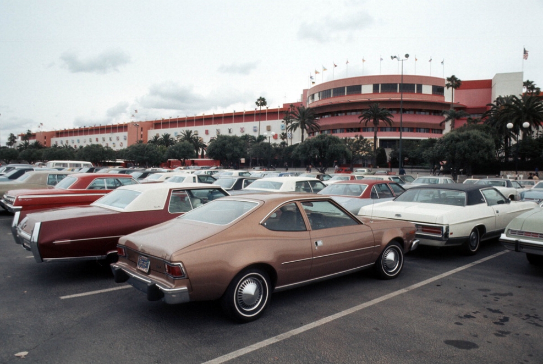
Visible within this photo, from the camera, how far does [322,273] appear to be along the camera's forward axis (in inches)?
190

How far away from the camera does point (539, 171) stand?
44.8 metres

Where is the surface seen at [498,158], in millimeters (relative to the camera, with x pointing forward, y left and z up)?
(51559, -31369, 3229)

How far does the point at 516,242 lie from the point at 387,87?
70791 millimetres

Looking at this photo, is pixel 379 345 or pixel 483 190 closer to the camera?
pixel 379 345

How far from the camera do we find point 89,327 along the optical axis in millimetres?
4064

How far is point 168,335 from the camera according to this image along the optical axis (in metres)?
3.89

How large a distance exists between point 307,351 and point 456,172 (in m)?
41.5

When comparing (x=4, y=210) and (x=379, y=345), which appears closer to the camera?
(x=379, y=345)

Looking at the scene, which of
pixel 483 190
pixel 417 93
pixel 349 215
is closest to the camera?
pixel 349 215

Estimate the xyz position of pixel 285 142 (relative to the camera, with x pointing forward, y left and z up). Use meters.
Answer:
(77.50, -2.86, 8.30)

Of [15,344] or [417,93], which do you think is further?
[417,93]

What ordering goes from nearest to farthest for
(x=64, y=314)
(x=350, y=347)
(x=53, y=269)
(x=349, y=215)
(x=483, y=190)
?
(x=350, y=347), (x=64, y=314), (x=349, y=215), (x=53, y=269), (x=483, y=190)

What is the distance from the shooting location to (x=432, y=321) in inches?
167

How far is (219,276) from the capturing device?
152 inches

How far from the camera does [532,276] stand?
6.14 meters

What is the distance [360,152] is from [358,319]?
204 ft

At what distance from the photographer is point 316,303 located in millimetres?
4808

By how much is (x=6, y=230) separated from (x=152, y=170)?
16094 millimetres

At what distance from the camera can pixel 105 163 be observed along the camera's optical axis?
73.1 meters

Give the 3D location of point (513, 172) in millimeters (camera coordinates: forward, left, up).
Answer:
(44509, -28858, 1145)

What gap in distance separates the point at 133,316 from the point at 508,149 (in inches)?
2194

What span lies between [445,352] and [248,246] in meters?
2.20
